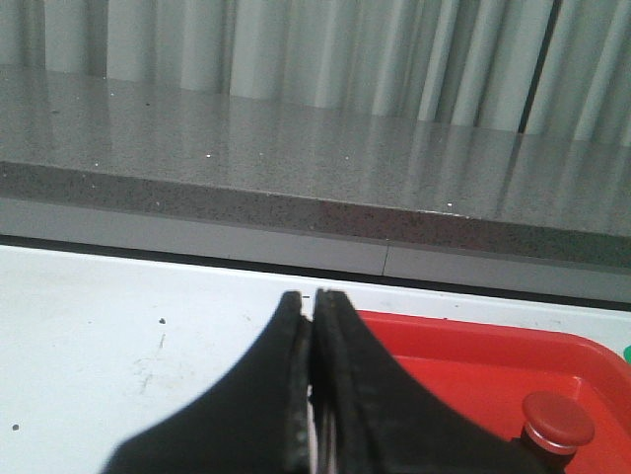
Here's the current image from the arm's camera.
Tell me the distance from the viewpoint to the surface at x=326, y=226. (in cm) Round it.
The camera is 53 cm from the surface at x=326, y=226.
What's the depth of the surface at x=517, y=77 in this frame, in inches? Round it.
39 in from the camera.
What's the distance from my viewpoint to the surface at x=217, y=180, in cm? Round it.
Somewhere near 53 cm.
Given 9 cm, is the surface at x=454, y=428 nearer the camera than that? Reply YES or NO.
YES
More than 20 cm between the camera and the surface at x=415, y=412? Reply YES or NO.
NO
